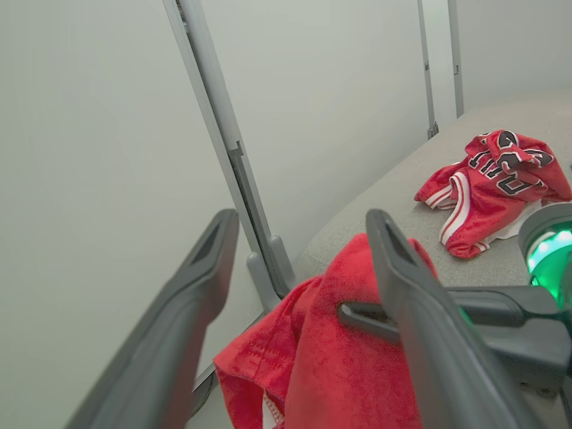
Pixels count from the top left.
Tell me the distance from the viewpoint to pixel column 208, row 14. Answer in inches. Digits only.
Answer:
25.4
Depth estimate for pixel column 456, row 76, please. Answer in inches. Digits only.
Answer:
50.2
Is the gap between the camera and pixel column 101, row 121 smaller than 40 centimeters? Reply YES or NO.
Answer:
NO.
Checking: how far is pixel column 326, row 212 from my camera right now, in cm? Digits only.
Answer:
99.8
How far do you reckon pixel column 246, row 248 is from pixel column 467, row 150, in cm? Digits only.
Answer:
52.7
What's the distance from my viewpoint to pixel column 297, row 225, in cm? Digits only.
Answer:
92.0
